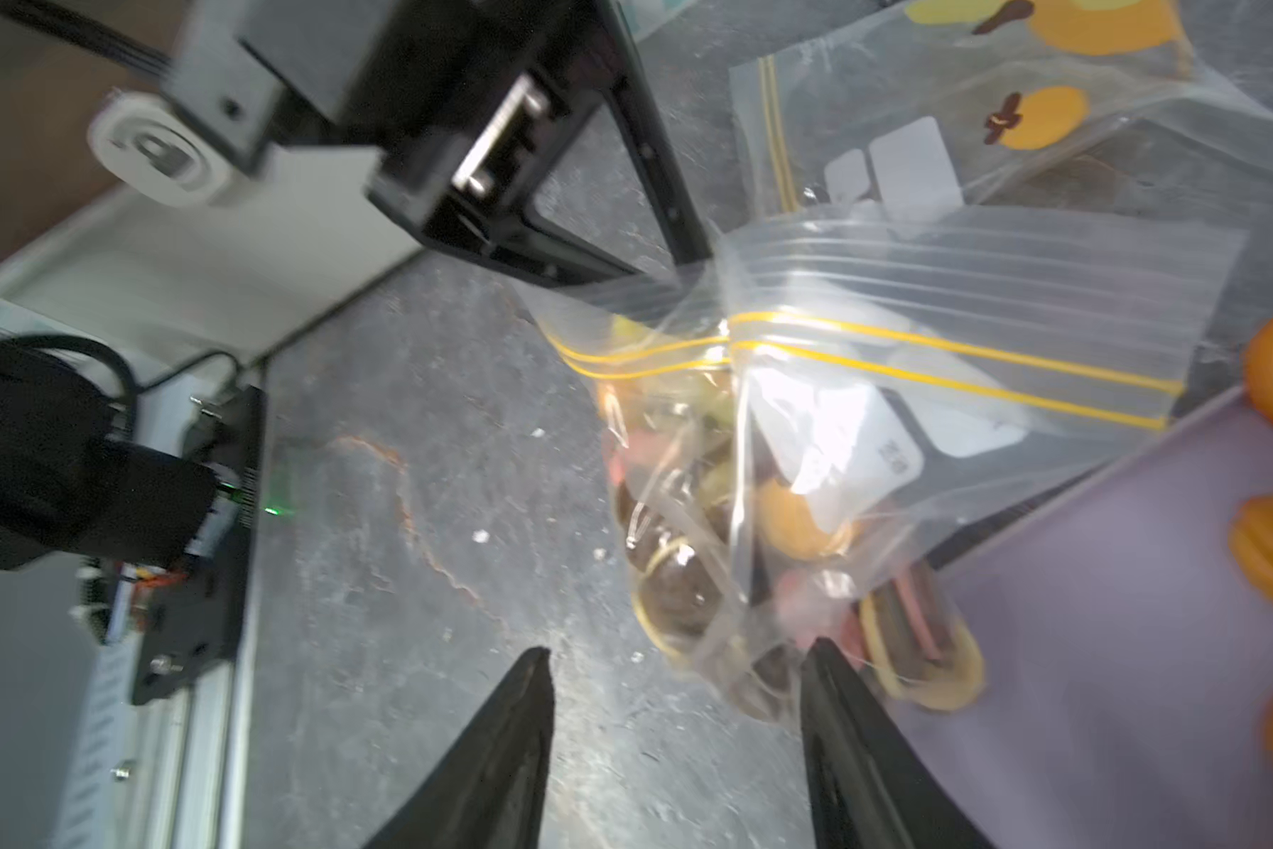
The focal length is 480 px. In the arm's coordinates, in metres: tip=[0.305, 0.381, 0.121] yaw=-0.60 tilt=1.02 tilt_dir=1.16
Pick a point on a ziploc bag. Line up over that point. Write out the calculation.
Ziploc bag: pixel (940, 99)
Where the gripper would land: (755, 699)
Offset right in the picture ~ 0.114 m
Offset up in the picture ~ 0.226 m
Picture right, in the arm's axes = (cos(yaw), sin(yaw)) = (cos(-0.60), sin(-0.60)) = (0.825, -0.565)
Picture up, in the arm's axes = (-sin(yaw), cos(yaw)) = (0.565, 0.825)
Move = offset right * picture right + offset up * picture up = 0.114 * (0.825, -0.565) + 0.226 * (0.565, 0.825) = (0.222, 0.122) m
Target = tip + move = (0.305, 0.381) + (0.222, 0.122) = (0.527, 0.503) m
Length of the move = sqrt(0.222**2 + 0.122**2) = 0.253 m
Lined up to begin with (within 0.02 m)? 0.253 >= 0.02, so no
